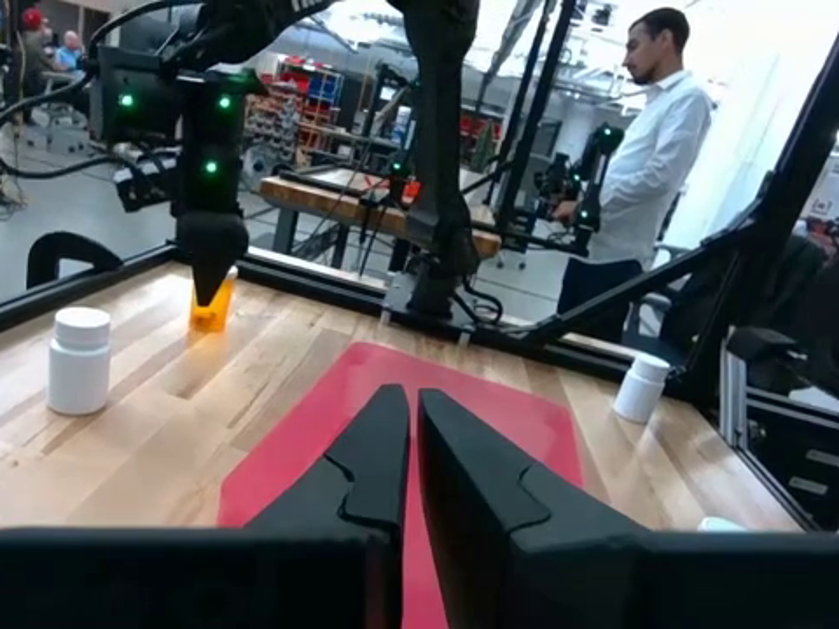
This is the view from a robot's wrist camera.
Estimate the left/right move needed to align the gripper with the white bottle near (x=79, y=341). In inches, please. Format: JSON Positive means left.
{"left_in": 8.3}
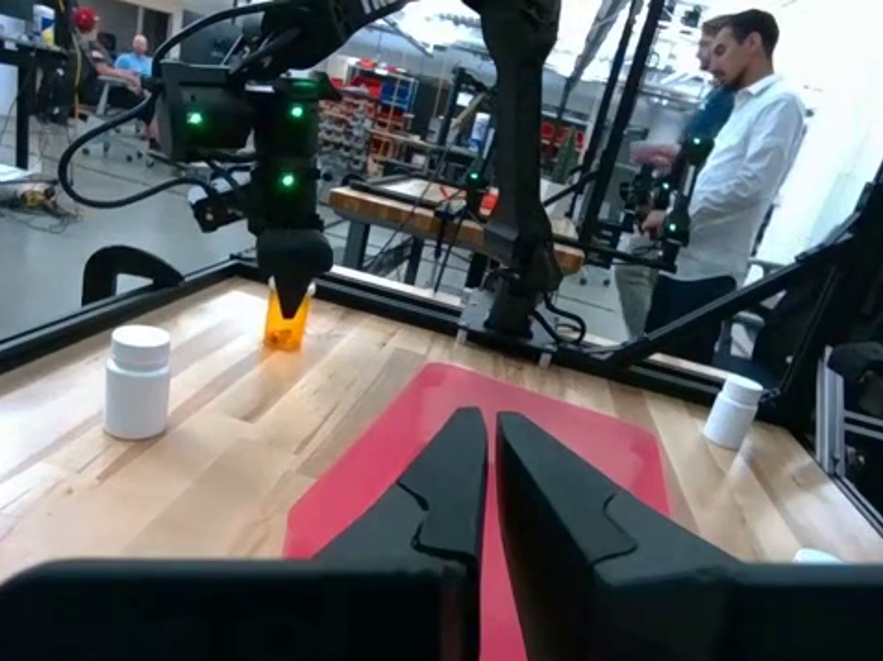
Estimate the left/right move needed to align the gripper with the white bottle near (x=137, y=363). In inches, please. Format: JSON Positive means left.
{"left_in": 8.3}
